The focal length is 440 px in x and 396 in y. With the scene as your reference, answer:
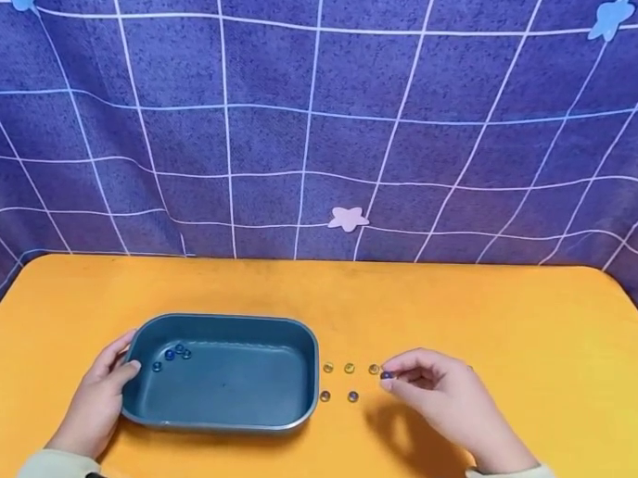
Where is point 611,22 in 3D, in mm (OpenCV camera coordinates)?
(300, -249, 494)

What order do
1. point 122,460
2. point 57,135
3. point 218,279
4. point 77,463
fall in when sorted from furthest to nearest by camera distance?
1. point 218,279
2. point 57,135
3. point 122,460
4. point 77,463

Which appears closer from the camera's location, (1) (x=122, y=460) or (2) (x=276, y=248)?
(1) (x=122, y=460)

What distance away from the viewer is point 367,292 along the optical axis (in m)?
0.73

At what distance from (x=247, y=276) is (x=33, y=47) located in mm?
459

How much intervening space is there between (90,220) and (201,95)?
330 millimetres

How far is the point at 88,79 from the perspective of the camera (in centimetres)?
48.7

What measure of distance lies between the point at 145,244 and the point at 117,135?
0.23m

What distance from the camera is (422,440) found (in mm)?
553

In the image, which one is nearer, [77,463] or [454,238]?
[77,463]

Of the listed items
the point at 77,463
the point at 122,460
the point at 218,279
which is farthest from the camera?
the point at 218,279

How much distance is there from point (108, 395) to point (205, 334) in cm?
16.8

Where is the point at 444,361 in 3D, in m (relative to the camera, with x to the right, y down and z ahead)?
(0.128, 0.141, 0.474)

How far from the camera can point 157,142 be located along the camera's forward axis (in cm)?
54.7

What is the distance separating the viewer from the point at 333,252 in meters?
0.77

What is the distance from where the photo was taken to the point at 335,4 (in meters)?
0.43

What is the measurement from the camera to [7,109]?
523 mm

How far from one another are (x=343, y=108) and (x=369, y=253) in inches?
12.55

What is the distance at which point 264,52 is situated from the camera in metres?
0.48

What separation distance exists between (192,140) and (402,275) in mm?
421

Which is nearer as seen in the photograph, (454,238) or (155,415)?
(155,415)

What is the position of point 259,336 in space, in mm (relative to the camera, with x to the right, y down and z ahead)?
(-85, 154, 621)

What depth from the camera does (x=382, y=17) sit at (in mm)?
442
